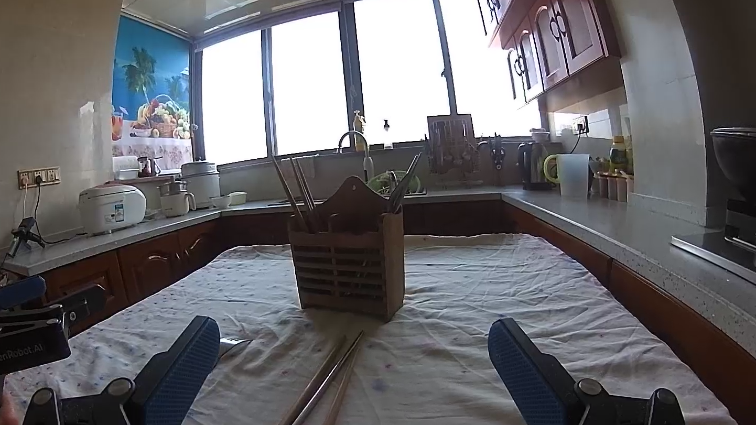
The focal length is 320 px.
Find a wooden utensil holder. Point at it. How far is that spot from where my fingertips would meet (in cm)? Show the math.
Where the fingertips would meet: pixel (354, 313), depth: about 12.9 cm
Wooden utensil holder: pixel (343, 271), depth: about 42.5 cm
Forward = object depth - fingertip depth = 42.5 - 12.9 = 29.6 cm
Right of the fingertips: about -1.2 cm
Down from the fingertips: about 2.5 cm
Total distance = sqrt(forward^2 + right^2 + down^2) = sqrt(29.6^2 + (-1.2)^2 + 2.5^2) = 29.7 cm
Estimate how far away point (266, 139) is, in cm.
232.6
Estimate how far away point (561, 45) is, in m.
0.92
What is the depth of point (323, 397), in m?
0.26
